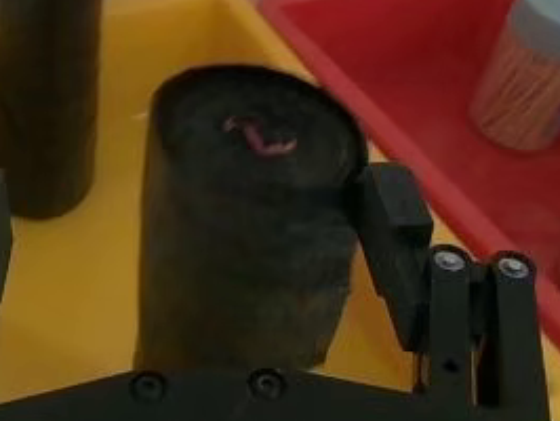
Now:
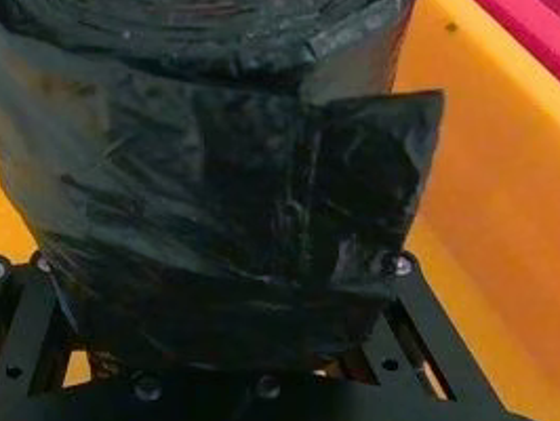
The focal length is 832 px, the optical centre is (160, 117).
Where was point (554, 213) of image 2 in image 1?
hidden
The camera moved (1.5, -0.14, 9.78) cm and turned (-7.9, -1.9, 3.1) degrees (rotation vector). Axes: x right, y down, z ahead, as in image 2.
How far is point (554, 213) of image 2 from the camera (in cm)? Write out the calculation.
Same point in image 1: hidden, so can't triangulate
Estimated depth ≈ 19.5 cm
